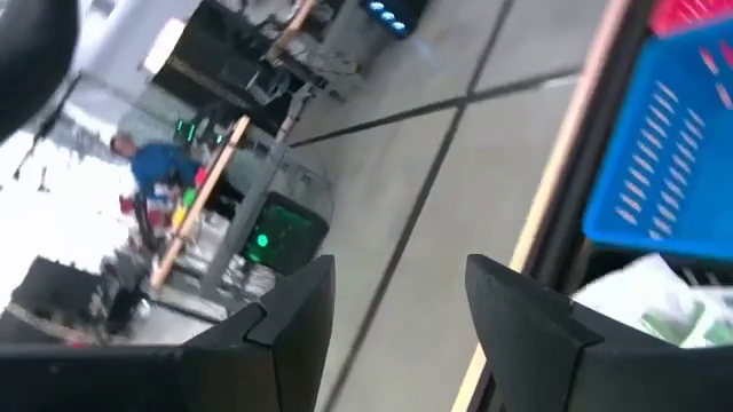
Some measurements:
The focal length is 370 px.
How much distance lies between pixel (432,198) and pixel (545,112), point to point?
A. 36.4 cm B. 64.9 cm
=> B
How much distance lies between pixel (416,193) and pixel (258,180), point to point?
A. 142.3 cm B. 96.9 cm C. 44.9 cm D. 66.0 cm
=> A
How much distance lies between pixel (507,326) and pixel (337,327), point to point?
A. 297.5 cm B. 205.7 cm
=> B
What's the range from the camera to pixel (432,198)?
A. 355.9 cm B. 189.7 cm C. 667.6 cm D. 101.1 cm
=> B
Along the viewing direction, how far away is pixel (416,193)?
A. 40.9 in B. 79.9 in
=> B
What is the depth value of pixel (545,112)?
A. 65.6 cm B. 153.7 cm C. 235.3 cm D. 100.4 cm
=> B
